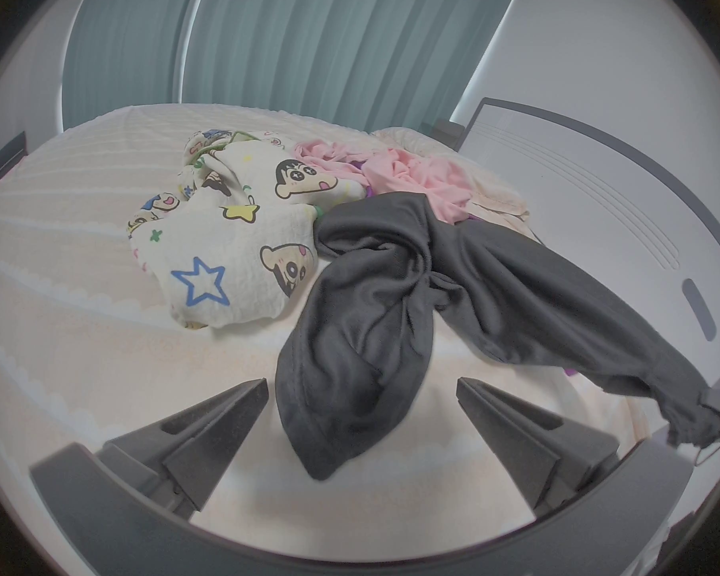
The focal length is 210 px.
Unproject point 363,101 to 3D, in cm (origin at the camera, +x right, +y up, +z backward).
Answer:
(2.4, 115.5, -99.3)

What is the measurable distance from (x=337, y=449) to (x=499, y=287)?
6.30 inches

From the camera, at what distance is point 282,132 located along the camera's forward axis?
1.495 ft

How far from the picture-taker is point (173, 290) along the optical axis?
7.3cm

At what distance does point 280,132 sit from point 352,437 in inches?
25.30

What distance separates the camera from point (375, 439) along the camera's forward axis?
97 millimetres

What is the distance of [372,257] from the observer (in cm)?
15.0

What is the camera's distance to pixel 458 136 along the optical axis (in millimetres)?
937

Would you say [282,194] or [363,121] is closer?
[282,194]

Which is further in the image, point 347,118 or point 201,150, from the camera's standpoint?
point 347,118

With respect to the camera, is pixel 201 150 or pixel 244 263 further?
pixel 201 150

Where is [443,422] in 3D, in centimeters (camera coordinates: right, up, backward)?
(5.6, -9.1, -11.9)

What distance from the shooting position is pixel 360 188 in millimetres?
194

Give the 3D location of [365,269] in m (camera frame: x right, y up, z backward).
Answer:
(0.004, 0.013, -0.149)

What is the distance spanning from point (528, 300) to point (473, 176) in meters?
0.557

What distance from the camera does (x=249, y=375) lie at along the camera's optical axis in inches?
4.06

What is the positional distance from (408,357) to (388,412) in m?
0.037

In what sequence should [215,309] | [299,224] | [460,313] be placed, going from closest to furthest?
[215,309] < [299,224] < [460,313]

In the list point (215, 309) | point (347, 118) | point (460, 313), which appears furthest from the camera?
point (347, 118)

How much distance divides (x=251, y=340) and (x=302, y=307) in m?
0.043

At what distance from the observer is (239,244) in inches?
3.89

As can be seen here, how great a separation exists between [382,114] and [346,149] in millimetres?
1198

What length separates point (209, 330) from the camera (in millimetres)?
110
